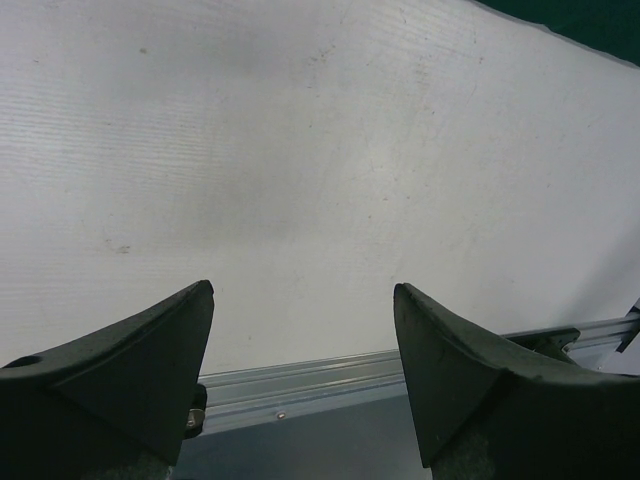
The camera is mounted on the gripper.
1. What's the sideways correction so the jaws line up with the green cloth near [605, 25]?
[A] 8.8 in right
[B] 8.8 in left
A
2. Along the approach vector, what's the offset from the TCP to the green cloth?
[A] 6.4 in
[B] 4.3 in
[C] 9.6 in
C
